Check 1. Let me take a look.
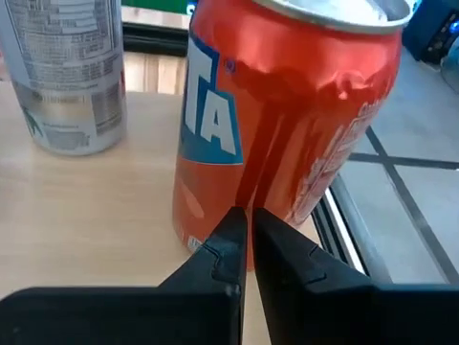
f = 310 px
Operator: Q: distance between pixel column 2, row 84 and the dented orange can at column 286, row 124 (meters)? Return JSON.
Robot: {"answer_m": 0.217}
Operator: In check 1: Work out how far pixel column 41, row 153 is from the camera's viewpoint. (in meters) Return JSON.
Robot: {"answer_m": 0.178}
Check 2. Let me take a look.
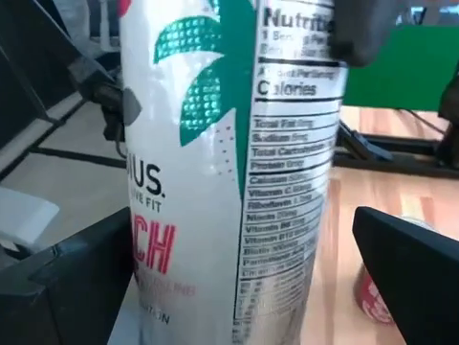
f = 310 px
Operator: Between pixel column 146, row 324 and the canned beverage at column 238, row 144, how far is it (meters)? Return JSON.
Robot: {"answer_m": 0.061}
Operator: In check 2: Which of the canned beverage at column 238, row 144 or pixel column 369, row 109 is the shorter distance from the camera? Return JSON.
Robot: {"answer": "canned beverage at column 238, row 144"}
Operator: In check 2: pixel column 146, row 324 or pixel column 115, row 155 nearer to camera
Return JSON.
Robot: {"answer": "pixel column 146, row 324"}
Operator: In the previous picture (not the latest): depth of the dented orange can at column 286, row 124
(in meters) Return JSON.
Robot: {"answer_m": 0.088}
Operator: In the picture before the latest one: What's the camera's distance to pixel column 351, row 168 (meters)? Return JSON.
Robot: {"answer_m": 1.743}
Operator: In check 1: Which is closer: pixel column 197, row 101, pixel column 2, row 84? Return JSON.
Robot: {"answer": "pixel column 197, row 101"}
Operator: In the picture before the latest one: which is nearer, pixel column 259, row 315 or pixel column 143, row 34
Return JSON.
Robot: {"answer": "pixel column 259, row 315"}
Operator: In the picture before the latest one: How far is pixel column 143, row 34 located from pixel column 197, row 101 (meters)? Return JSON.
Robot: {"answer_m": 0.534}
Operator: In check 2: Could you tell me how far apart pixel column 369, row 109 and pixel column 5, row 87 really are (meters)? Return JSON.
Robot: {"answer_m": 2.332}
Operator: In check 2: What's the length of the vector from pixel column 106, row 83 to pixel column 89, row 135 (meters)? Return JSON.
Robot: {"answer_m": 1.808}
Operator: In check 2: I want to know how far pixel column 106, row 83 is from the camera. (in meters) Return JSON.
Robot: {"answer_m": 0.536}
